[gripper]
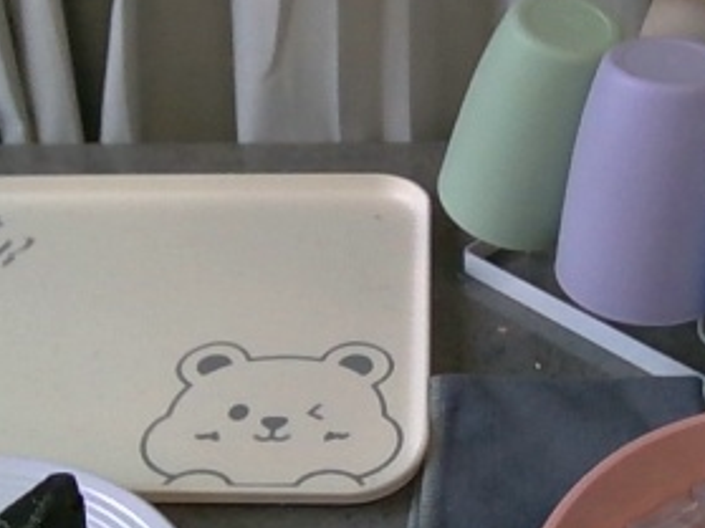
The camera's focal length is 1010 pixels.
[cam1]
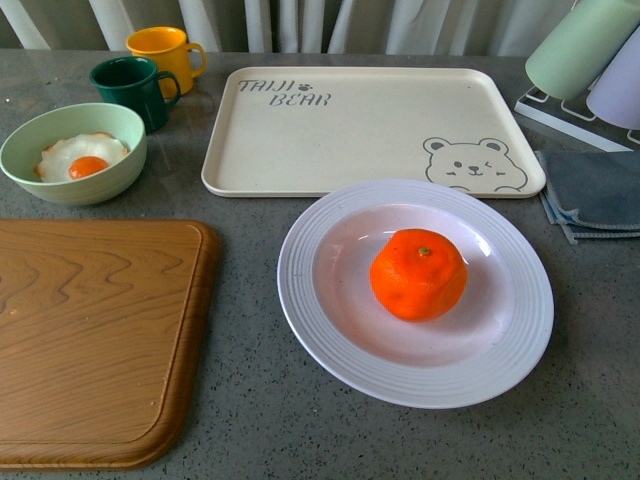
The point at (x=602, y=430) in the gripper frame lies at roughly 425mm from the camera.
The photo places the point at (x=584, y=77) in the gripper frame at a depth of 420mm.
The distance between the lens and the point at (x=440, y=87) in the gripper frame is 688mm.
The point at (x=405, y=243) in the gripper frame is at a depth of 590mm.
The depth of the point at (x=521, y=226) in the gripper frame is 476mm.
